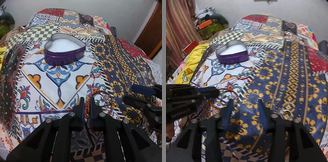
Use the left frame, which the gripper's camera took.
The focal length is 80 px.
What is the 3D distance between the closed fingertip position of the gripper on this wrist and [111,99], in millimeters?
50

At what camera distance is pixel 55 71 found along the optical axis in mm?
146

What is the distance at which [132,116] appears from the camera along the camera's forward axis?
0.107 meters

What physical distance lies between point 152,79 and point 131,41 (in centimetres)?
223.7

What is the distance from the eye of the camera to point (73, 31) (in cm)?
22.1

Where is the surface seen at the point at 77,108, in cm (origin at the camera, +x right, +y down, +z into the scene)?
(-0.5, 3.5, 9.4)

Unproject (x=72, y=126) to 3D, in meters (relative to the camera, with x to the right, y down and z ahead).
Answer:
(-0.009, 0.046, 0.067)

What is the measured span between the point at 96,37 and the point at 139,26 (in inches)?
83.09

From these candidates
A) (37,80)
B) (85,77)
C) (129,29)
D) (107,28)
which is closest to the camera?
(37,80)

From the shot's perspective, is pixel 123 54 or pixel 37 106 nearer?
pixel 37 106

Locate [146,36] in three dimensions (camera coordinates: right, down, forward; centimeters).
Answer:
(157.7, -110.7, 110.4)

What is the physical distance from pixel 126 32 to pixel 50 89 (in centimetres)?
213.6

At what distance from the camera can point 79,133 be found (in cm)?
9.4

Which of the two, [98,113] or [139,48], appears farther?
[139,48]

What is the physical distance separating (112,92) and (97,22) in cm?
70.5

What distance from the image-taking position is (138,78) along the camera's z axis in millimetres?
176

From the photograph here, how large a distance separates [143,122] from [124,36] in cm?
211.8

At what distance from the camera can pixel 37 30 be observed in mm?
192

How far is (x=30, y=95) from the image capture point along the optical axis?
0.108 metres

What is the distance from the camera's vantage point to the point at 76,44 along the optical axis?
18.4cm

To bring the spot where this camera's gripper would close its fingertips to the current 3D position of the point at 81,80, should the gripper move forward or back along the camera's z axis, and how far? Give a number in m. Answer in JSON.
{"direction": "forward", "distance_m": 0.019}

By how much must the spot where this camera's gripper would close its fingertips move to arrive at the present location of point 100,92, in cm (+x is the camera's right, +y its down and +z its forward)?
(2.6, -1.1, 1.5)

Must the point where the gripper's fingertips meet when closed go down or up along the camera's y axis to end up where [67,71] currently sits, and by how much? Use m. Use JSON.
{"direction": "up", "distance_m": 0.053}

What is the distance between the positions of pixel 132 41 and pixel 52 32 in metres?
2.337

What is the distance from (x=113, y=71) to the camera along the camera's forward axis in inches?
7.34

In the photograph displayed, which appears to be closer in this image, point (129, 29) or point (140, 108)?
point (140, 108)

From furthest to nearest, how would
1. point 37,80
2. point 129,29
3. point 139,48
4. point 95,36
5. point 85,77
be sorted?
point 129,29, point 139,48, point 95,36, point 85,77, point 37,80
